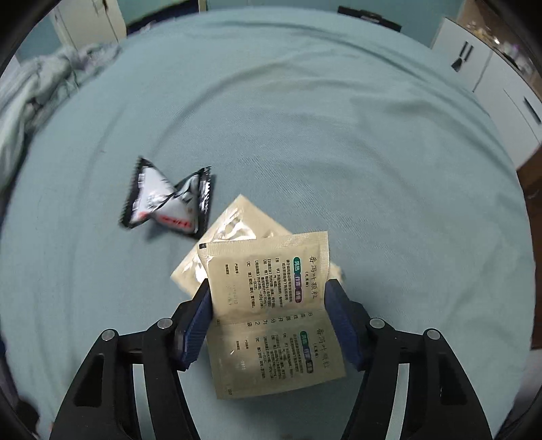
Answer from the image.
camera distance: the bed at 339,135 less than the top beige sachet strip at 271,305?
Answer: Nope.
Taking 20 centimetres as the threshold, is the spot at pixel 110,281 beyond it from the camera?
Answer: Nope.
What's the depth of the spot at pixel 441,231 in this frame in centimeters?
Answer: 11.9 centimetres.
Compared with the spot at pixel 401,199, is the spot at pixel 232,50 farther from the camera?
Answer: Yep.
